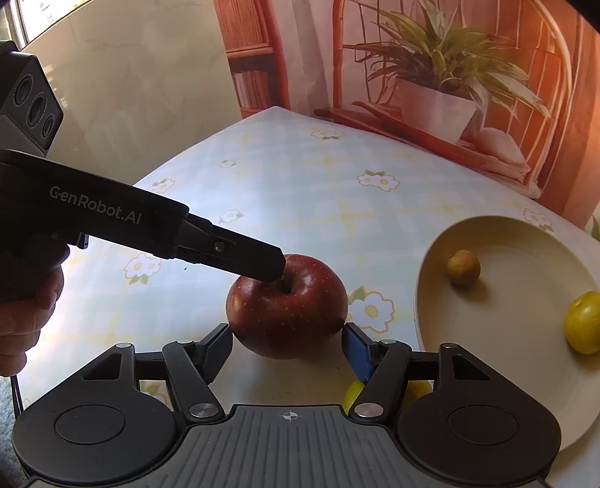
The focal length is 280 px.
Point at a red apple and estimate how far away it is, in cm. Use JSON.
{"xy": [287, 306], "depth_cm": 11.9}
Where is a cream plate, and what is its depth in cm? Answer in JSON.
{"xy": [525, 312], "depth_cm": 15.5}
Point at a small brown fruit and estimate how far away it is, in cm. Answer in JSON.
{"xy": [463, 267], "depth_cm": 17.0}
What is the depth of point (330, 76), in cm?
46.0
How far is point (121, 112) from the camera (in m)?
0.758
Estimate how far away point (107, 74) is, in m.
0.637
